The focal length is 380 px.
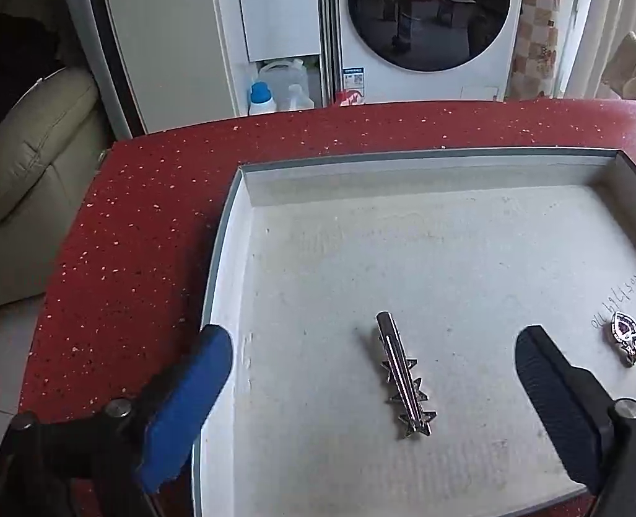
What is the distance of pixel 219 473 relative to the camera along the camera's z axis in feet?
0.47

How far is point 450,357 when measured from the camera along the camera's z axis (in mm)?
180

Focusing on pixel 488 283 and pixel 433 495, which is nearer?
pixel 433 495

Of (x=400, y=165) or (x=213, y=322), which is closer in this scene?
(x=213, y=322)

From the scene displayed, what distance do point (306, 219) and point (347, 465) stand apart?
155mm

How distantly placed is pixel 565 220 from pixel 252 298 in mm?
215

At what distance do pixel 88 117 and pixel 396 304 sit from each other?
0.94 m

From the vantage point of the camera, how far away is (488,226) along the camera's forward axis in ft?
0.76

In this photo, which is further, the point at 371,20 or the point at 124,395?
the point at 371,20

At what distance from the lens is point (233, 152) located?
319mm

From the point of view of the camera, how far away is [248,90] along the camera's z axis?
1.03m

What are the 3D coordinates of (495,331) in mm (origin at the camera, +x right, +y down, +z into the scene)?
(92, 41, 185)

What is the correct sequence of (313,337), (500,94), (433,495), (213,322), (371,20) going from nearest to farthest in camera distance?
(433,495) → (213,322) → (313,337) → (371,20) → (500,94)

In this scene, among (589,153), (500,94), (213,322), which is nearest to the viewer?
(213,322)

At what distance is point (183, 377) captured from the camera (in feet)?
0.29

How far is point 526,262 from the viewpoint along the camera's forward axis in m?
0.21

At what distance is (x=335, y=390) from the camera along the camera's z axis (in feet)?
0.59

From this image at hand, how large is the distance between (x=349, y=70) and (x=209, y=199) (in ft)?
3.16

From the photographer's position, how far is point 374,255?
228mm

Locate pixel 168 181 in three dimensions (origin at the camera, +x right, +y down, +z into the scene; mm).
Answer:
(-129, -62, 304)

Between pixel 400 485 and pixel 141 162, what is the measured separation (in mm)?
331

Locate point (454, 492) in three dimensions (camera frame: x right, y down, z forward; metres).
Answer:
(0.056, 0.106, 0.140)
